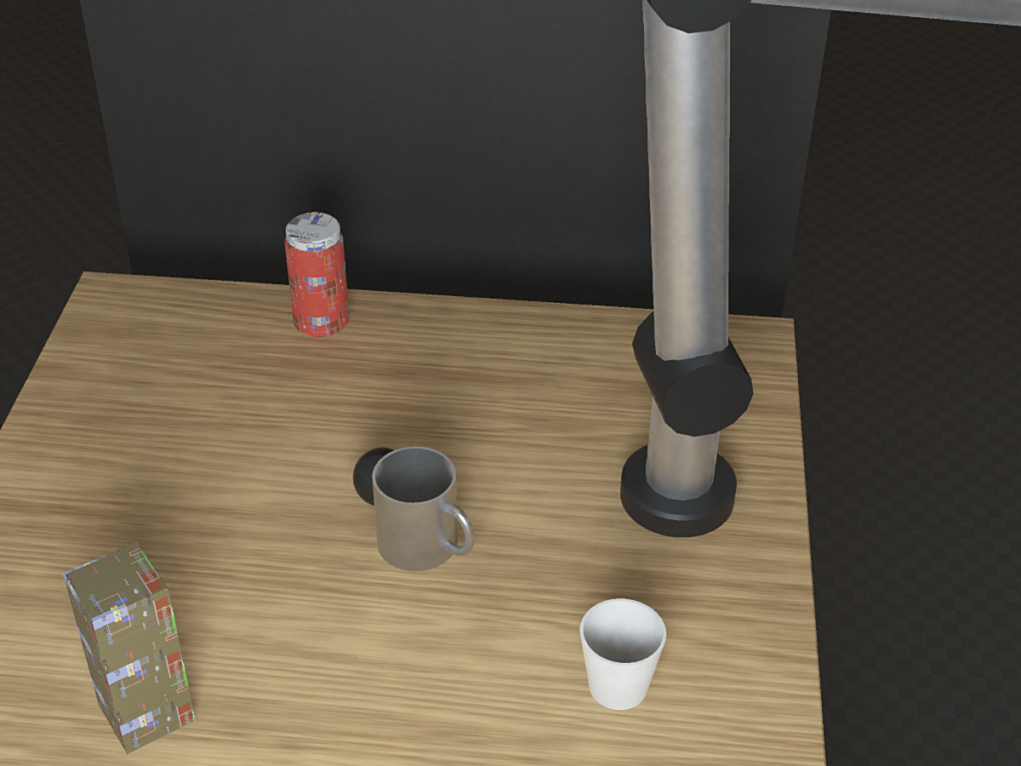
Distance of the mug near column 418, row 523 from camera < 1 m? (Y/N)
N
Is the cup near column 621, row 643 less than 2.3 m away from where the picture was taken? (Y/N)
Y
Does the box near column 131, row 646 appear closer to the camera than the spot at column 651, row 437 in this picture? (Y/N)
Y
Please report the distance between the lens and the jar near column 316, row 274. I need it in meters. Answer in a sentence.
Its depth is about 1.86 m.
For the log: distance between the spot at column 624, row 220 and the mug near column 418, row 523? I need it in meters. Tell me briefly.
~0.71 m
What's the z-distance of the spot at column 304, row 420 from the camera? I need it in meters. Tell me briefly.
Depth: 1.81 m.
